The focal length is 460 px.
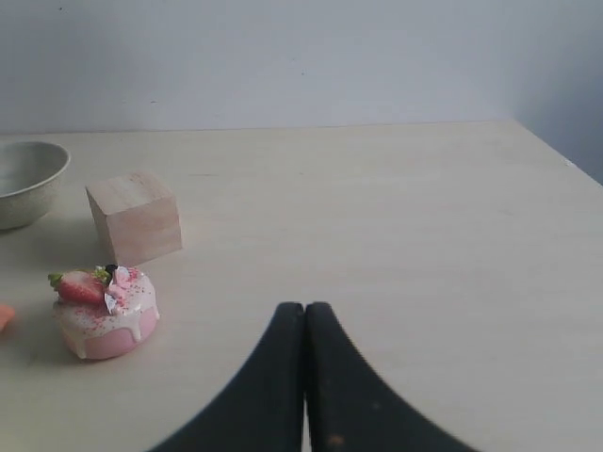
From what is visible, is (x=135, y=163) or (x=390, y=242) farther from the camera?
(x=135, y=163)

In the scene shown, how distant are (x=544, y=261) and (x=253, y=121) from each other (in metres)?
0.424

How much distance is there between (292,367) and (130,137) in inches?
24.81

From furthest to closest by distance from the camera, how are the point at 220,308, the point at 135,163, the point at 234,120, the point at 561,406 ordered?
1. the point at 234,120
2. the point at 135,163
3. the point at 220,308
4. the point at 561,406

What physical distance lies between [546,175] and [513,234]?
152 mm

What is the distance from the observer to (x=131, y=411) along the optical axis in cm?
29.4

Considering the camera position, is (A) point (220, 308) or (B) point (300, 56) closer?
(A) point (220, 308)

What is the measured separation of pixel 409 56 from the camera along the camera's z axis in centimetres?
64.7

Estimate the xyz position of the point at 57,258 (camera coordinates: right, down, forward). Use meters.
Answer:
(-0.219, 0.046, 0.423)

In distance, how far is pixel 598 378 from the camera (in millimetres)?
320

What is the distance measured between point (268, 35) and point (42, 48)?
288 millimetres

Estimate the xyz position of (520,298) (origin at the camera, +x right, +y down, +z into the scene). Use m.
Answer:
(0.182, 0.075, 0.386)

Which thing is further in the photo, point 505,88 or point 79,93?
point 505,88

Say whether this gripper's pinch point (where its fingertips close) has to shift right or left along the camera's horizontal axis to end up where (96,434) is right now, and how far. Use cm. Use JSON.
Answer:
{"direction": "left", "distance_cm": 12.4}

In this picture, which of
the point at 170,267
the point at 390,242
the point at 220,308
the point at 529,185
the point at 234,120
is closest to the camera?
the point at 220,308

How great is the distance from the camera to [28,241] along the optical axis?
1.459ft

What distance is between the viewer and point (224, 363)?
0.326 meters

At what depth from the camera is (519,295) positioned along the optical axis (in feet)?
1.276

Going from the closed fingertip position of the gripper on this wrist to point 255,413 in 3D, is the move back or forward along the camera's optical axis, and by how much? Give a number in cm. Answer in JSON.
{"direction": "back", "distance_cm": 5.0}

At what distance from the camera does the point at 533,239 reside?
0.456 meters

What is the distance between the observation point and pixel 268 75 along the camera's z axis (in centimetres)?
64.4

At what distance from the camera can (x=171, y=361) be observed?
1.074ft

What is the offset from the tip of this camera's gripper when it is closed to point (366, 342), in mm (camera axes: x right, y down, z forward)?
(47, 66, 223)

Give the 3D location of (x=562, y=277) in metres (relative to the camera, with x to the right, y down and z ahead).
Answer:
(0.229, 0.061, 0.408)

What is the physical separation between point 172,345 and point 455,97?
543 millimetres

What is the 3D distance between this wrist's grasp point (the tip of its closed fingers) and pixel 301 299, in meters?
0.264

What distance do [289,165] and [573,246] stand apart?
321mm
